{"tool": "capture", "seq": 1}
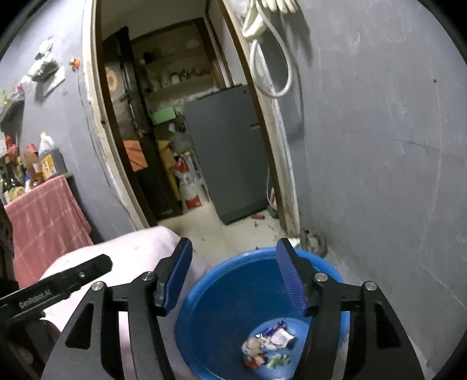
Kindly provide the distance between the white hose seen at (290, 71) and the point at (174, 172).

1334 millimeters.

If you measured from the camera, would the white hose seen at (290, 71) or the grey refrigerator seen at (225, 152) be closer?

The white hose.

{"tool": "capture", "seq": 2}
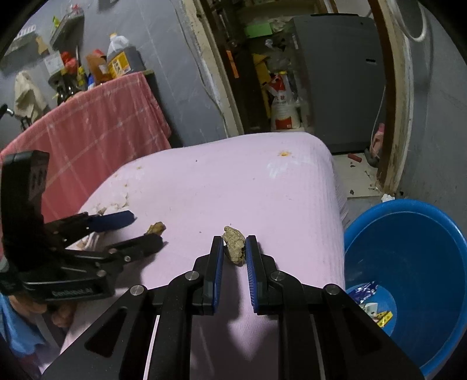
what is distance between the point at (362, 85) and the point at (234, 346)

1117 millimeters.

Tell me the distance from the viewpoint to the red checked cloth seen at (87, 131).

329 millimeters.

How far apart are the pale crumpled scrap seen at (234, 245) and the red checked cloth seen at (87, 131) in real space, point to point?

471 millimeters.

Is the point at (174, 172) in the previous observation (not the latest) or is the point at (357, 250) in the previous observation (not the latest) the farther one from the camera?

The point at (174, 172) in the previous observation (not the latest).

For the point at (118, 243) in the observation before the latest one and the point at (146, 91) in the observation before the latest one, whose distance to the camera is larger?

The point at (146, 91) in the observation before the latest one.

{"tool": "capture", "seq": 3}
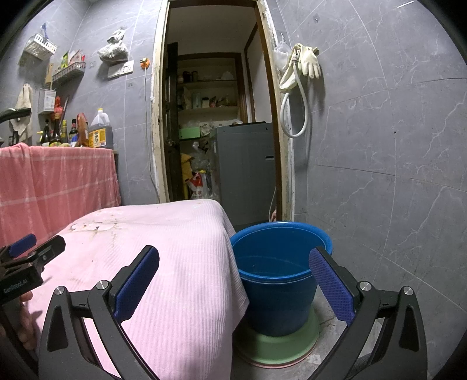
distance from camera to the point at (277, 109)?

955 millimeters.

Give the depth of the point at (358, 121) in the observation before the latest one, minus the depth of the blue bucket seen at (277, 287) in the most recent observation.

473 millimeters.

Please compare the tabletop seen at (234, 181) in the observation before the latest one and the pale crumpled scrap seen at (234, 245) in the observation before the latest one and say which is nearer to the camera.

The pale crumpled scrap.

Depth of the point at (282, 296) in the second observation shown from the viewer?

67 millimeters.

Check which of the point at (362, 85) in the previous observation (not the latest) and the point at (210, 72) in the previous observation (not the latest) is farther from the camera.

The point at (362, 85) in the previous observation (not the latest).

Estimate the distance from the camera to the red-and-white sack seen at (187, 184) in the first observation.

1625 millimeters.

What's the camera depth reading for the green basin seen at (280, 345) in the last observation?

357 millimeters.

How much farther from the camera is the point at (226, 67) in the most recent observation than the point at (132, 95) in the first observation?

760 millimeters.

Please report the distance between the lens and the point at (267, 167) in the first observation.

1166 millimeters.

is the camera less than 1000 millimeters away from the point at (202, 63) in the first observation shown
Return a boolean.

False

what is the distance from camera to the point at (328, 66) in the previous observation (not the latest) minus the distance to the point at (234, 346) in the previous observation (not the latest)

559 millimeters.

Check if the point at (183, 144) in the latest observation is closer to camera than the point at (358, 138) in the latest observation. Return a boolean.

False

